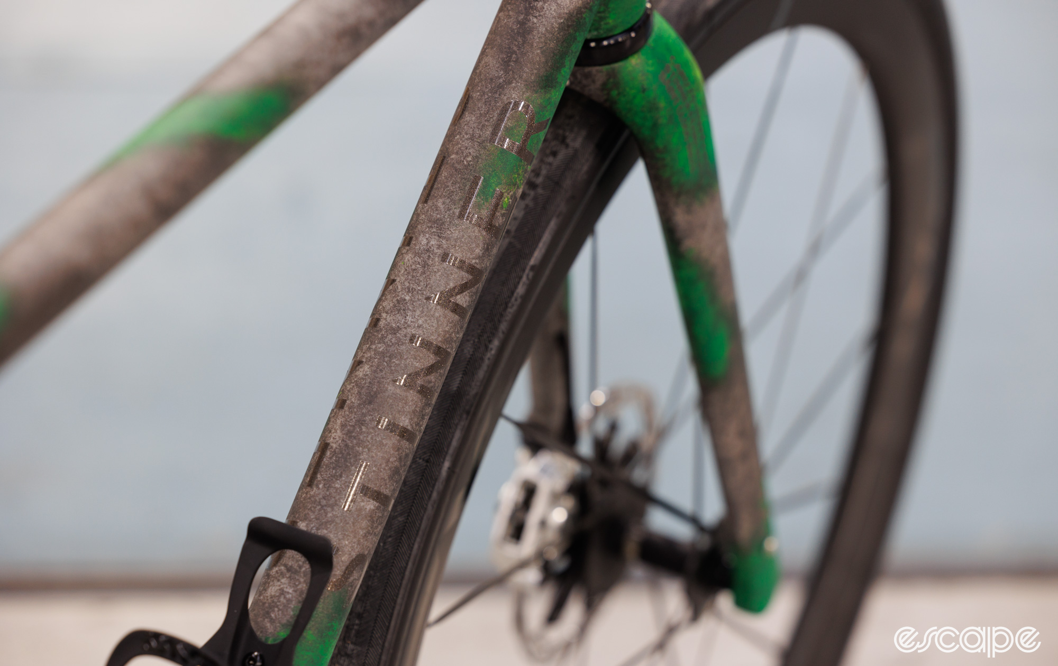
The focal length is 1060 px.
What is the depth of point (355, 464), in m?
0.522
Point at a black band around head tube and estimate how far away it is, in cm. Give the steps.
Position in the image: (617, 43)
Edge pixels: (576, 65), (653, 23)
Size in the image = sqrt((653 - 576)^2 + (65 - 23)^2) = 88 px
Physical size ≈ 5.0 cm
Distance from the camera = focal length * physical size / size in the image = 1060 * 5.0 / 88 = 60.2 cm
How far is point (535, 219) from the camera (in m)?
0.634
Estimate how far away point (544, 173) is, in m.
0.638
